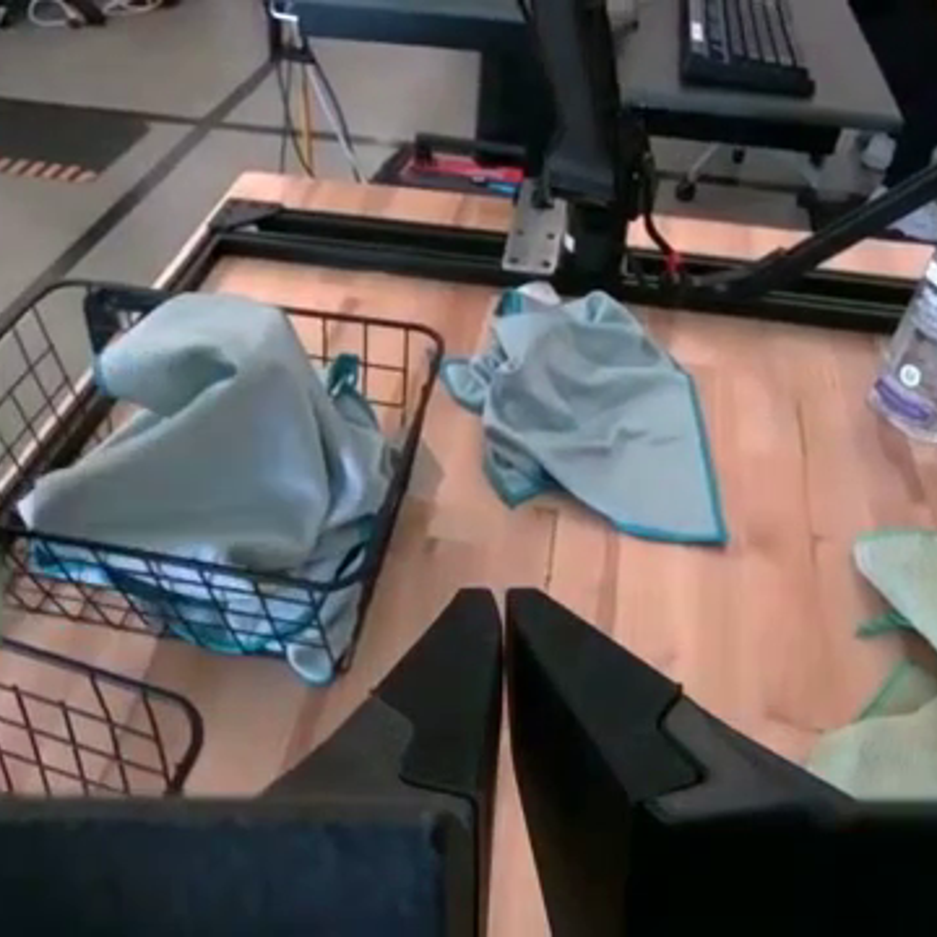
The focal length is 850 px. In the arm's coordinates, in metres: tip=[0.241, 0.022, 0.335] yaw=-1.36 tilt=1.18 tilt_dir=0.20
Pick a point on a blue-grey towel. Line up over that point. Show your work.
Blue-grey towel: at (225, 454)
Where the gripper would land: below the image
Gap right in the image ≈ -0.109 m
Gap up in the image ≈ 0.256 m
Image right, in the arm's axes = (cos(yaw), sin(yaw)) = (cos(-1.36), sin(-1.36)) = (0.209, -0.978)
Image up, in the arm's axes = (-sin(yaw), cos(yaw)) = (0.978, 0.209)
Move = gap right × image right + gap up × image up = -0.109 × (0.209, -0.978) + 0.256 × (0.978, 0.209) = (0.228, 0.160) m
Goal = tip + move = (0.241, 0.022) + (0.228, 0.160) = (0.469, 0.182) m
Distance to move = √(0.228² + 0.160²) = 0.279 m
Lined up already (within 0.02 m)? 0.279 ≥ 0.02, so no
